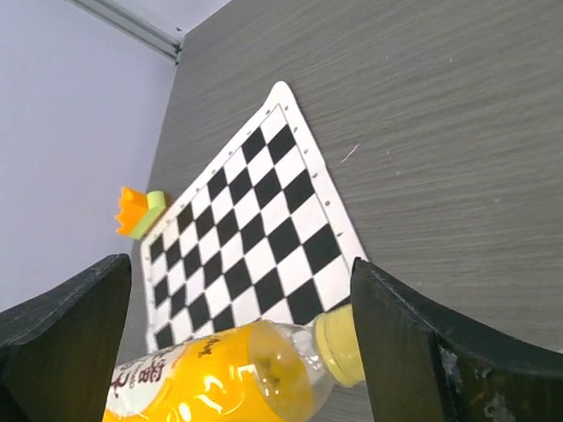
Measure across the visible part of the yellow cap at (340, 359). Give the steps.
Actual span ≈ 2.9 cm
Endpoints: (331, 312), (345, 385)
Span in pixels = √((345 - 331)² + (385 - 312)²) = 74 px
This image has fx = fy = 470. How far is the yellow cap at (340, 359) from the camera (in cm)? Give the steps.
Distance from the camera = focal length · actual span / span in pixels = 470 · 2.9 / 74 = 18.4 cm
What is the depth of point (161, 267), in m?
0.646
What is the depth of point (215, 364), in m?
0.198
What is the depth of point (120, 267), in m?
0.144
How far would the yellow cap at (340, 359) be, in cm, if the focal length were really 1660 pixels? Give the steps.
Distance from the camera = focal length · actual span / span in pixels = 1660 · 2.9 / 74 = 65.1 cm
